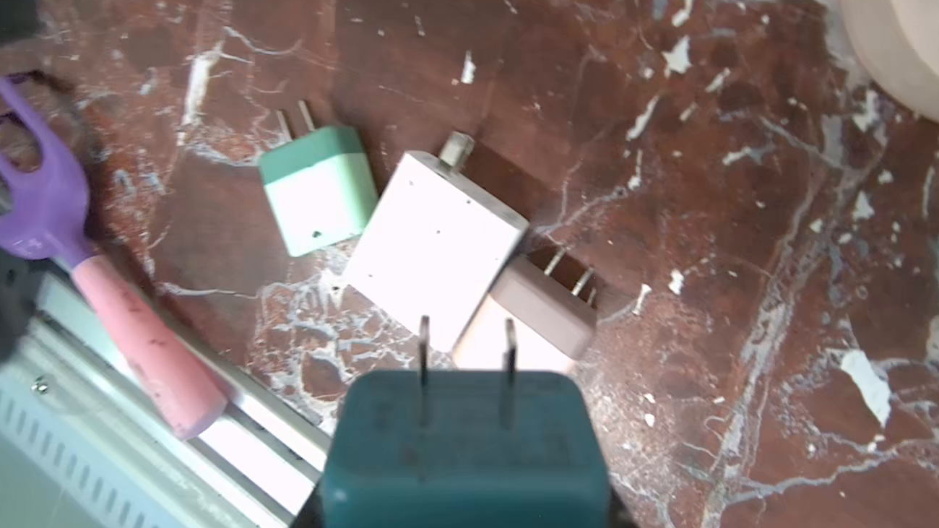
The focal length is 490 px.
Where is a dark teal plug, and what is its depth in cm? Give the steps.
Pixel: (464, 469)
Edge pixels: (321, 503), (609, 503)
Apparent size = 609 - 321 = 288 px
Real size ≈ 3.9 cm
Depth = focal length * real size / apparent size = 490 * 3.9 / 288 = 6.6 cm
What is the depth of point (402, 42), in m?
0.218
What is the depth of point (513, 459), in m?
0.068
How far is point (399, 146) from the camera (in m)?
0.222
